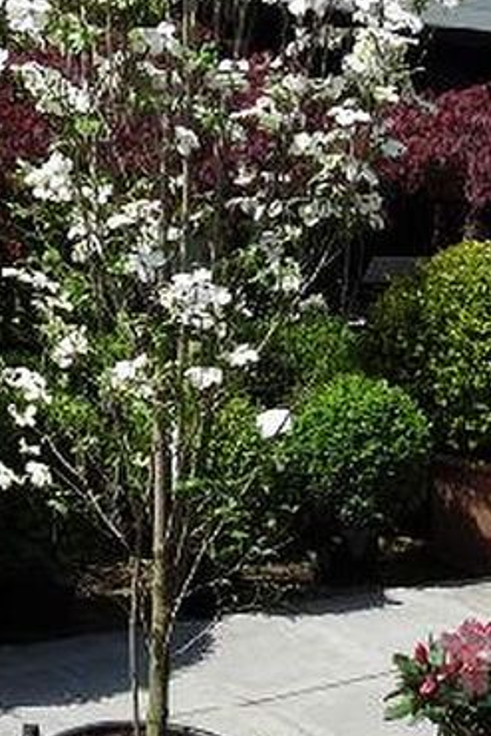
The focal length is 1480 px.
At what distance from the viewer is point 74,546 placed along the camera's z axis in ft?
17.9

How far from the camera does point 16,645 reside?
212 inches

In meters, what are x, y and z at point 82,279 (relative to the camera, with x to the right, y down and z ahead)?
(-0.37, -0.20, 3.39)

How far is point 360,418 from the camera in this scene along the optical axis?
248 inches

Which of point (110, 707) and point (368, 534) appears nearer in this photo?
point (110, 707)

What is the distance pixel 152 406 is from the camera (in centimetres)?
316

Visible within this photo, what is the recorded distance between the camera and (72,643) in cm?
543

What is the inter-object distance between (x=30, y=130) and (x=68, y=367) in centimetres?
260

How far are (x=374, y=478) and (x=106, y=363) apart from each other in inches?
121

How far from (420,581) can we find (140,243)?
4.02m

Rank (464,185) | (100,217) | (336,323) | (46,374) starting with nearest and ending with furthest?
(100,217)
(46,374)
(336,323)
(464,185)

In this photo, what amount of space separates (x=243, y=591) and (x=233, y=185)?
304 centimetres

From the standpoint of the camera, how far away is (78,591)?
5.99 m

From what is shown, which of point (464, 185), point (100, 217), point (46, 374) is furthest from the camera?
point (464, 185)

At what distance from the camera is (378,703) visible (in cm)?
517

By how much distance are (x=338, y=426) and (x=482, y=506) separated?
118 centimetres

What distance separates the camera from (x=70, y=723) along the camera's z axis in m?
4.67

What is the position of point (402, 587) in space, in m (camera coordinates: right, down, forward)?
(0.70, 0.98, 6.71)

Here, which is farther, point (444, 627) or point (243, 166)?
point (444, 627)

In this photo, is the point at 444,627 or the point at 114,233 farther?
the point at 444,627

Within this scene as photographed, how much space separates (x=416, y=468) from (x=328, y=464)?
18.0 inches

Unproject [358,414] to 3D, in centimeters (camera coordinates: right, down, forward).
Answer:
(48, 20, 631)

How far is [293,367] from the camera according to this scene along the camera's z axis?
7092 millimetres
